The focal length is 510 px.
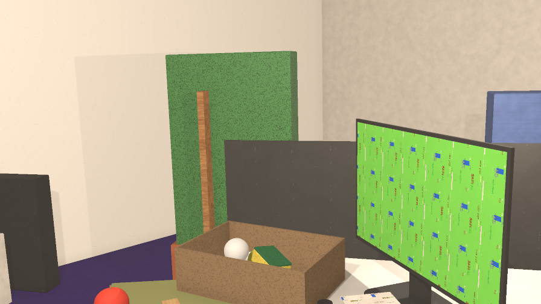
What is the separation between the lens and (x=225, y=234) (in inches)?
61.08

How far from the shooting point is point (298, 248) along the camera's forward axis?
146.1 cm

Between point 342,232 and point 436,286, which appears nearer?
point 436,286

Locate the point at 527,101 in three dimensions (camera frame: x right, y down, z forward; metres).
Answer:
(1.030, -0.202, 2.042)

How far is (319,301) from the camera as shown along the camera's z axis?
1.24 m

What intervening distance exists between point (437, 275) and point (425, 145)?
29.1 cm

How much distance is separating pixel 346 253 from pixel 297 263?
1.001 ft

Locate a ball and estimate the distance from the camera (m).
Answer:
(236,249), 1.321 m

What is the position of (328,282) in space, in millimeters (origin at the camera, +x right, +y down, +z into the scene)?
(149, 335, 1304)

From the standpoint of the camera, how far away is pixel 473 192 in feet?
3.31

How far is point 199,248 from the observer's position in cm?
143.8

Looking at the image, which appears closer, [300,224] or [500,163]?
[500,163]

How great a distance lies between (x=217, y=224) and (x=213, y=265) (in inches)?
49.73

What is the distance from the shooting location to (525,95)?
2.04 m

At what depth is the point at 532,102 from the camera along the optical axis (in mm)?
2038

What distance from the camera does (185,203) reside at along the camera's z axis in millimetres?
2572

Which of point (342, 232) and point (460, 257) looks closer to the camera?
point (460, 257)

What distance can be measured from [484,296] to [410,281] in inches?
10.64
